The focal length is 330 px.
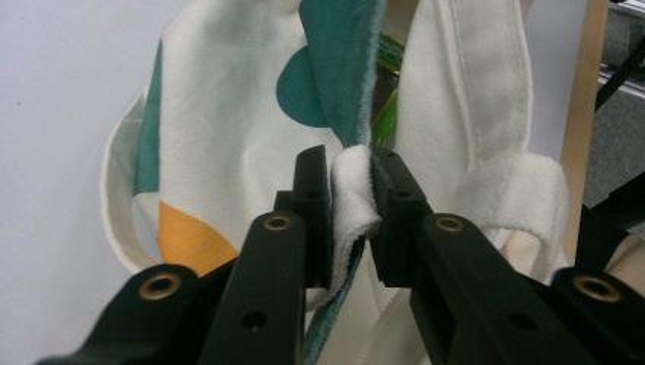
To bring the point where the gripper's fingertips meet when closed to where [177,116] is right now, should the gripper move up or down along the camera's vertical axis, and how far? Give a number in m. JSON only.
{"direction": "up", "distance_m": 0.026}

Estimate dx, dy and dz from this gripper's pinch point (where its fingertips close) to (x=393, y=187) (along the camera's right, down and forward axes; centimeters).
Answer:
(1.3, 0.6, -2.3)

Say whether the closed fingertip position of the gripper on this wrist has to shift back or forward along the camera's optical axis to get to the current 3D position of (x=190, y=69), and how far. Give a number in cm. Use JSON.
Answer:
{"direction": "forward", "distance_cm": 5.4}

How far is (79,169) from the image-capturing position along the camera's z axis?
0.216m

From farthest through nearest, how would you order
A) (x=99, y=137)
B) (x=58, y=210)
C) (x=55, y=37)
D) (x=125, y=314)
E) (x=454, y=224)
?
1. (x=55, y=37)
2. (x=99, y=137)
3. (x=58, y=210)
4. (x=454, y=224)
5. (x=125, y=314)

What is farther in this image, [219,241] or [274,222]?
[219,241]

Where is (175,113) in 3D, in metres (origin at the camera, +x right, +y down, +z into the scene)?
(-0.068, -0.032, 0.153)

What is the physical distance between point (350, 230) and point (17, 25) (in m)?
0.326

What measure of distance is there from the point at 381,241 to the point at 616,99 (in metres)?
1.347

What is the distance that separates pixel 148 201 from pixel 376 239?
14.1cm

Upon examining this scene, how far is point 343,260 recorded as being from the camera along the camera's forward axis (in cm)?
8.7

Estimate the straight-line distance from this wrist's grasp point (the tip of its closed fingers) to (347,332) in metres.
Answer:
0.123

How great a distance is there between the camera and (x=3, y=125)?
0.224 meters

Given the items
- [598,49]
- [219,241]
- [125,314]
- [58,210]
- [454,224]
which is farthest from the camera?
[598,49]

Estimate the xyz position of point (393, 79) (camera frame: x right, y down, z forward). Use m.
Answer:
(0.050, -0.073, 0.235)

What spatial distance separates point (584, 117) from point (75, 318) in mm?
388

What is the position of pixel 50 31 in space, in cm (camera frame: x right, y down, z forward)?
(-21.2, -11.9, 25.6)

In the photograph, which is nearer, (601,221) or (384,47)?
(384,47)

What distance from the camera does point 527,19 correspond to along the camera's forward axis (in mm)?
299

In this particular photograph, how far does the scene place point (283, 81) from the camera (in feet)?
0.707

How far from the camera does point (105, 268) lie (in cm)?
19.5

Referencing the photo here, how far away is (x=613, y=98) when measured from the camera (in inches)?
40.81

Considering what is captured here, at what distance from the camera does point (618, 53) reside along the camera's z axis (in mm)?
1088

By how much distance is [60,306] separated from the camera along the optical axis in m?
0.185

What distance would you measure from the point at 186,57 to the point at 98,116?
0.115 metres

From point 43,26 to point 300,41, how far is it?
0.677 feet

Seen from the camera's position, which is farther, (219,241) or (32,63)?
(32,63)
